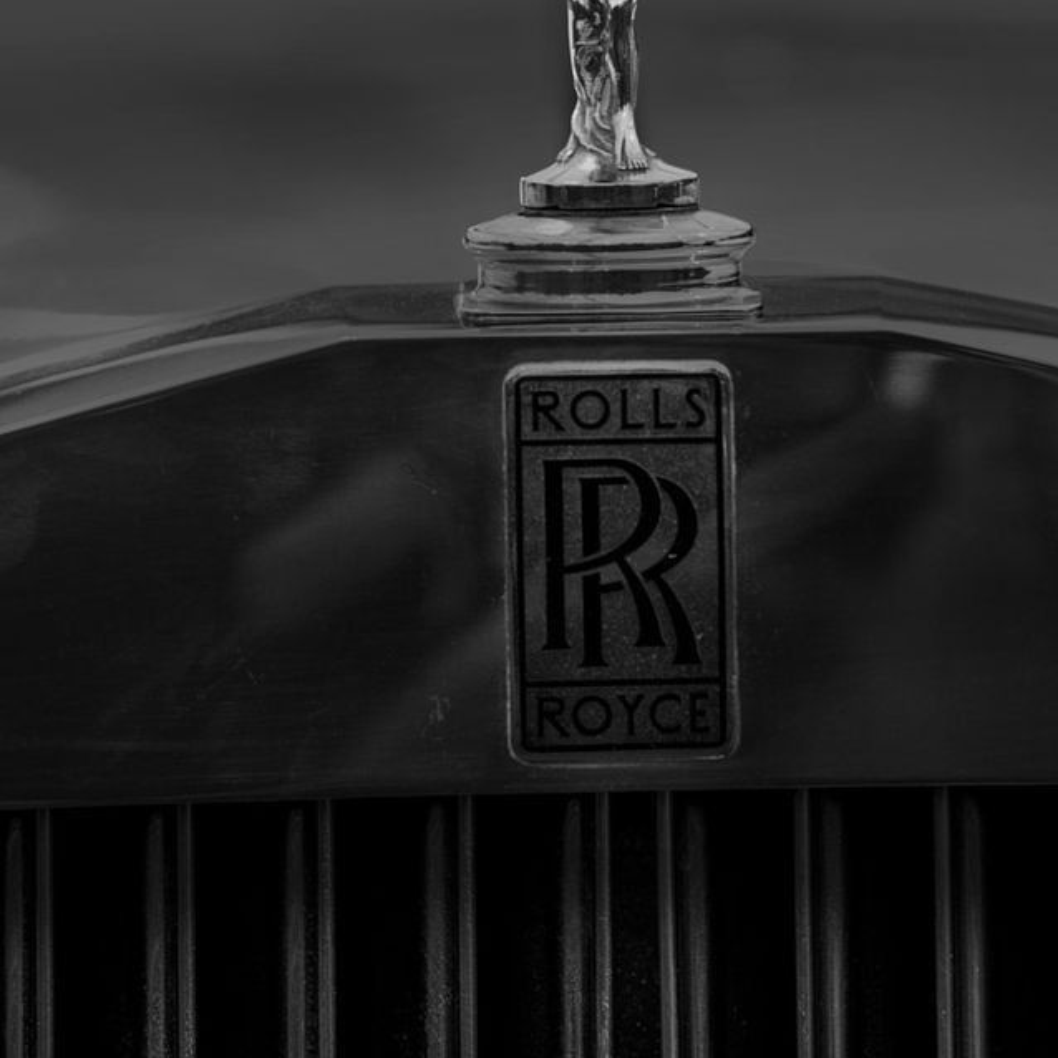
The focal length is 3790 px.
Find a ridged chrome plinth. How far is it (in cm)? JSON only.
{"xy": [607, 267], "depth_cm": 54.1}
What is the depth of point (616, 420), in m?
0.52
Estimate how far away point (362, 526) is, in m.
0.52
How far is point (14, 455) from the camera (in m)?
0.52
